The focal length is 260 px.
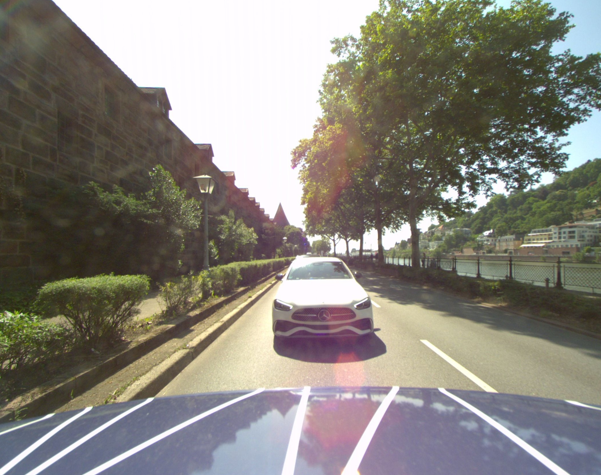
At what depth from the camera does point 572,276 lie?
31.6ft

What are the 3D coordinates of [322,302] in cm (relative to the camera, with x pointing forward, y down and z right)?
(436, 112, 37)

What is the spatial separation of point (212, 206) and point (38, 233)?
14569 mm

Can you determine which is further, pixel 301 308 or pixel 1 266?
pixel 1 266

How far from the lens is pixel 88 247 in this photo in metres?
8.27

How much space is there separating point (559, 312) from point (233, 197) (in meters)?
27.0

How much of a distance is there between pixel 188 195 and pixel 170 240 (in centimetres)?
663

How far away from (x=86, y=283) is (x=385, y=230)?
53988 millimetres

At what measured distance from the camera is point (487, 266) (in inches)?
566

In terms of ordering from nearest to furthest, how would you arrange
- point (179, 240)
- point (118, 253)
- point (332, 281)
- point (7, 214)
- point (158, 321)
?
point (158, 321) → point (332, 281) → point (7, 214) → point (118, 253) → point (179, 240)

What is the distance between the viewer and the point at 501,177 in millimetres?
18682

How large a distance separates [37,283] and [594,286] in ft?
59.1

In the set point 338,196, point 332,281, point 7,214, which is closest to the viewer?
point 332,281

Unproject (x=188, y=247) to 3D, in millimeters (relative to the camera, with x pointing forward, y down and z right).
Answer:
(17498, 713, -7361)

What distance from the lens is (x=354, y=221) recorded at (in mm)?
55335

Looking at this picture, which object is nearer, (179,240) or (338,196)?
(179,240)

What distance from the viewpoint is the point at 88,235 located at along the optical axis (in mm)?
8343

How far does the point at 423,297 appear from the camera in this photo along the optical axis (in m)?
9.93

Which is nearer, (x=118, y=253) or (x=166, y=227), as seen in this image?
(x=118, y=253)

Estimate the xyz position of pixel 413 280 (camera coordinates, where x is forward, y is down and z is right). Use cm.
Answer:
(1437, 244, 640)

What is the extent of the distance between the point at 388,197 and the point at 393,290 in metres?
26.1

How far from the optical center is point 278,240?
4194 cm

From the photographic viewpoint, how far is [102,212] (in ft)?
27.2
